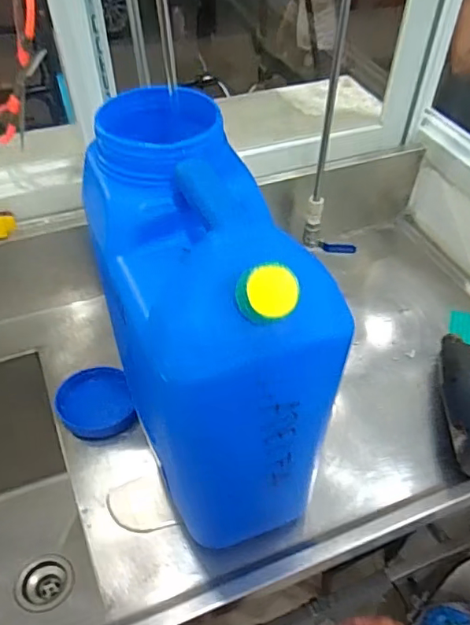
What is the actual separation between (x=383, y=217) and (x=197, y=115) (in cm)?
70.5

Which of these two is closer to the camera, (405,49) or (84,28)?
(84,28)

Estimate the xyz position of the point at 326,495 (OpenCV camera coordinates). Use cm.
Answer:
(12.7, 25.6, 64.1)

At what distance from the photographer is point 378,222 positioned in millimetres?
1115

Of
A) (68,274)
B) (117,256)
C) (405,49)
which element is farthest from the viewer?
(405,49)

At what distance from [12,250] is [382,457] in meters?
0.645

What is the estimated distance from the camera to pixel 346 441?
2.357ft

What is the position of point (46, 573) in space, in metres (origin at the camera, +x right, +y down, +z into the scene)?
(-0.382, 0.530, 0.920)

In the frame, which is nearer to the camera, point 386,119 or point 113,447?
point 113,447

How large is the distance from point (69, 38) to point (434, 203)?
689 millimetres

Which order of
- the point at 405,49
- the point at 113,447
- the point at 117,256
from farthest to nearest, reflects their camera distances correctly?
the point at 405,49 → the point at 113,447 → the point at 117,256

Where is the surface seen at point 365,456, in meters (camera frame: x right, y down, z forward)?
(0.195, 0.217, 0.701)

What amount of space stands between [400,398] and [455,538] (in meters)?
0.635

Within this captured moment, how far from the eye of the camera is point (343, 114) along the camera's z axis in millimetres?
1222

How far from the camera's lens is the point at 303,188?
102.3 cm

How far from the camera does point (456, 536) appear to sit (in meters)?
1.132

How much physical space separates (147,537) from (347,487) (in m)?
0.285

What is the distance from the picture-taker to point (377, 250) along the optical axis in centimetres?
109.9

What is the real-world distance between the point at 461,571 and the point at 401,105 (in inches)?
42.09

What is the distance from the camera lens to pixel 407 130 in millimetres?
1058

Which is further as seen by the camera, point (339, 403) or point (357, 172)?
point (357, 172)

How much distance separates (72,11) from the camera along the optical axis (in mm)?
734

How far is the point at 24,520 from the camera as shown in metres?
0.983
